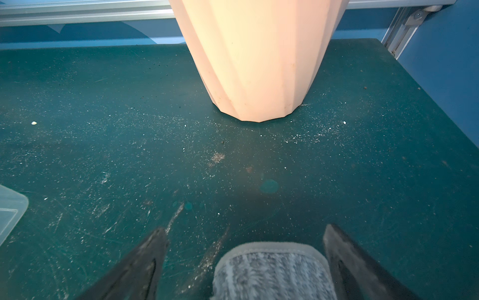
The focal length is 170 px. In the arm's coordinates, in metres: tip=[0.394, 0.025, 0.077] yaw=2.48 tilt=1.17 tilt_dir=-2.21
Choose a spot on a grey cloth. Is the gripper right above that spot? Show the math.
Grey cloth: pixel (272, 273)
Spot straight below the gripper: (249, 251)
Gap right in the picture: about 0.016 m
Gap up in the picture: about -0.012 m
Picture right, in the arm's axes = (cos(yaw), sin(yaw)) = (cos(2.48), sin(2.48)) = (-0.789, 0.614)
Picture up, in the arm's axes = (-sin(yaw), cos(yaw)) = (-0.614, -0.789)
Move = gap right * picture right + gap up * picture up = 0.016 * (-0.789, 0.614) + (-0.012) * (-0.614, -0.789) = (-0.005, 0.019) m
Goal = tip + move = (0.394, 0.025) + (-0.005, 0.019) = (0.389, 0.044) m
Distance to move = sqrt((-0.005)^2 + 0.019^2) = 0.01965 m
Lined up (within 0.02 m)? 0.01965 < 0.02, so yes
